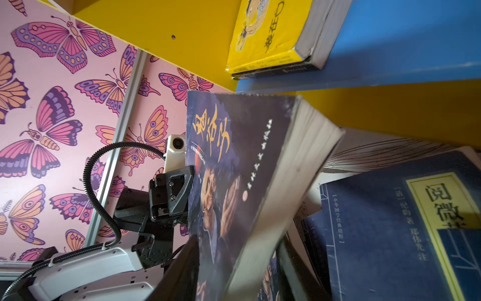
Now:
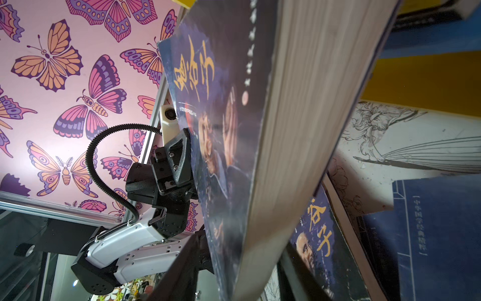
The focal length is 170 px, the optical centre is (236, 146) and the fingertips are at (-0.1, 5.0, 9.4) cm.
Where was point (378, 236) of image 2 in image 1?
[316, 234]
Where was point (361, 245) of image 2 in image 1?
[304, 247]
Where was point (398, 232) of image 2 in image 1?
[325, 227]
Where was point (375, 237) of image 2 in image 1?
[314, 235]
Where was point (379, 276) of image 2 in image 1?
[318, 270]
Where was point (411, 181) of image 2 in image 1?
[331, 184]
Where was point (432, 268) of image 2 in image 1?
[347, 252]
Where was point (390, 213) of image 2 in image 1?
[320, 213]
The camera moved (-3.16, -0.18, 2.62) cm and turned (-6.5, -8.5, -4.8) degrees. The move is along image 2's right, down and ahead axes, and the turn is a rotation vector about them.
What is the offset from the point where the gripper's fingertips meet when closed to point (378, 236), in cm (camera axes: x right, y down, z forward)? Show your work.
In image 1: (316, 234)
Lens distortion: small
Without the rotation = (316, 234) rotated by (6.5, 8.5, 4.8) degrees = (336, 224)
Parallax in x = 336 - 378 = -42 px
Pixels from centre = 336 - 236 = 100 px
Depth = (focal length × move right - pixels from centre × move ahead) / parallax = (170 × (-3.16) - 100 × 2.62) / (-42) = (-537.2 - 262) / (-42) = -799.2 / (-42) = 19.0 cm
Right of the camera ≈ 16.0 cm
Down from the camera ≈ 9.4 cm
From the fingertips = (right, down, depth) - fingertips = (16.0, 9.4, 19.0) - (-0.1, 5.0, 9.4) = (16.1, 4.4, 9.6) cm
Between the fingers? no
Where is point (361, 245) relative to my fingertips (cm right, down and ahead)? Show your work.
In image 1: (304, 247)
Lens distortion: small
Without the rotation = (304, 247) rotated by (6.5, 8.5, 4.8) degrees = (322, 234)
Parallax in x = 322 - 361 = -39 px
Pixels from centre = 322 - 236 = 86 px
Depth = (focal length × move right - pixels from centre × move ahead) / parallax = (170 × (-3.16) - 86 × 2.62) / (-39) = (-537.2 - 225.32) / (-39) = -762.52 / (-39) = 19.6 cm
Right of the camera ≈ 14.5 cm
Down from the camera ≈ 10.8 cm
From the fingertips = (right, down, depth) - fingertips = (14.5, 10.8, 19.6) - (-0.1, 5.0, 9.4) = (14.6, 5.8, 10.2) cm
Between the fingers? no
